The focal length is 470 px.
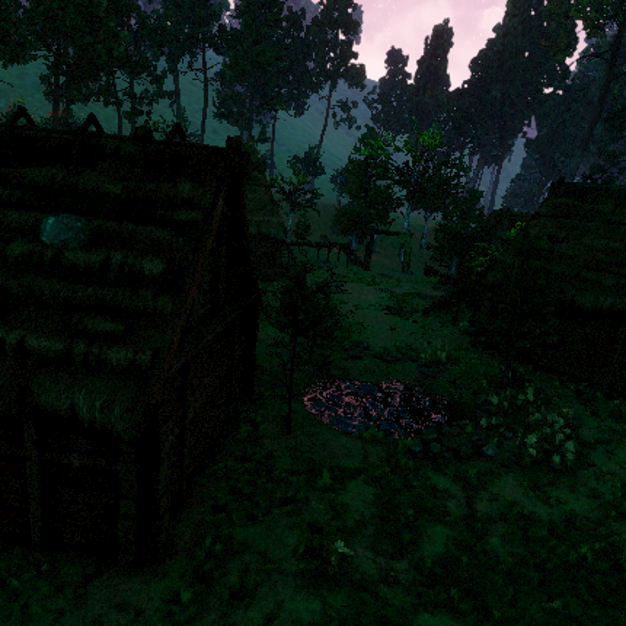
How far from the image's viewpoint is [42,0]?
43.3 m

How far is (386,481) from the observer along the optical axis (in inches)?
465

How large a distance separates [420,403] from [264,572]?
11614 mm

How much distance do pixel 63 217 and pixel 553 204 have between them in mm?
20973

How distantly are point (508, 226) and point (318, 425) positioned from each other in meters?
29.0

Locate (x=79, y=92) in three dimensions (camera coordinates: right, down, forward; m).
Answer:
(-25.51, -23.99, 51.67)

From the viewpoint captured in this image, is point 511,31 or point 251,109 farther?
point 511,31

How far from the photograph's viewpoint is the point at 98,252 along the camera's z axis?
895cm

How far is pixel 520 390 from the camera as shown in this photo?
732 inches

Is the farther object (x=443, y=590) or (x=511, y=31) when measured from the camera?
(x=511, y=31)

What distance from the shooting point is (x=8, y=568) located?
322 inches

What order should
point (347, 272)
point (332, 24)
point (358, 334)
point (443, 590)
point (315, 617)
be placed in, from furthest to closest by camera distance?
point (332, 24)
point (347, 272)
point (358, 334)
point (443, 590)
point (315, 617)

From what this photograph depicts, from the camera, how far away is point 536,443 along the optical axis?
14.7 metres

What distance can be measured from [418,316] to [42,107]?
251 feet

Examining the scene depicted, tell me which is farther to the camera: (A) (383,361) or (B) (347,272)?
(B) (347,272)

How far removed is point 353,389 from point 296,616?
38.3 feet

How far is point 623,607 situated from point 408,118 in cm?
7939

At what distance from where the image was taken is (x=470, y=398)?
19012 millimetres

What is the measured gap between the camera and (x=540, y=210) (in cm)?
2235

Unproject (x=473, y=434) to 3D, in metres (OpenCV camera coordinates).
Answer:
(5.15, 3.91, 14.79)

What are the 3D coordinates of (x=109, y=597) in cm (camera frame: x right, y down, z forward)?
(-351, 494, 784)

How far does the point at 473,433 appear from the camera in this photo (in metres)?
14.8

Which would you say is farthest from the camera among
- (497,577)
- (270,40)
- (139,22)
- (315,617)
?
(270,40)
